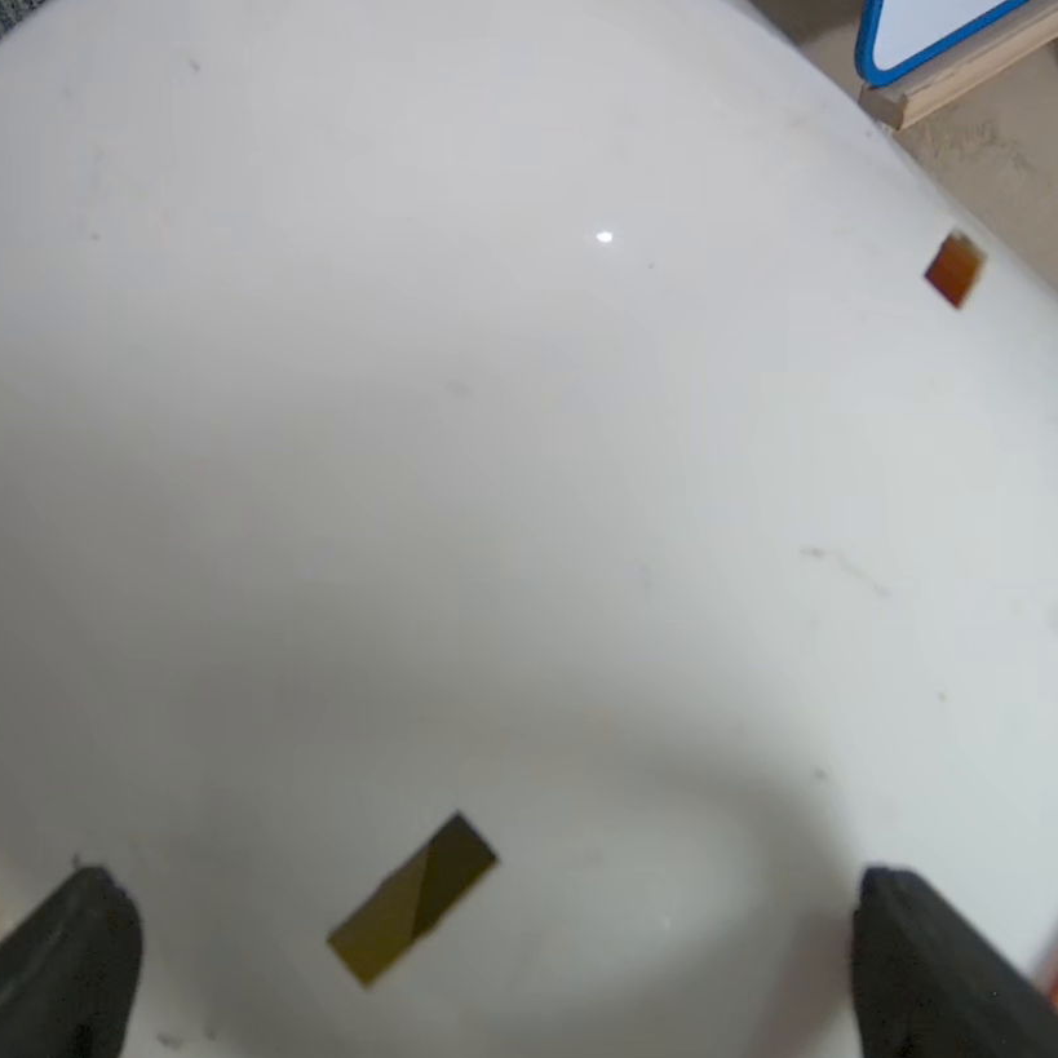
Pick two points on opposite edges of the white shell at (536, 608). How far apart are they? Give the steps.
Real size ≈ 15.5 cm
Edges: (31, 17), (848, 972)
Apparent size = √((848 − 31)² + (972 − 17)²) = 1257 px
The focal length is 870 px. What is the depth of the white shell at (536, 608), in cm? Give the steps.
Depth = focal length × real size / apparent size = 870 × 15.5 / 1257 = 10.7 cm
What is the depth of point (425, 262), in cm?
11.6
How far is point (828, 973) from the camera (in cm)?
9.6
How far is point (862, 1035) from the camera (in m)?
0.09
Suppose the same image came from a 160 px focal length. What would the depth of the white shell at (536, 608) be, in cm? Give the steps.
Depth = focal length × real size / apparent size = 160 × 15.5 / 1257 = 2.0 cm
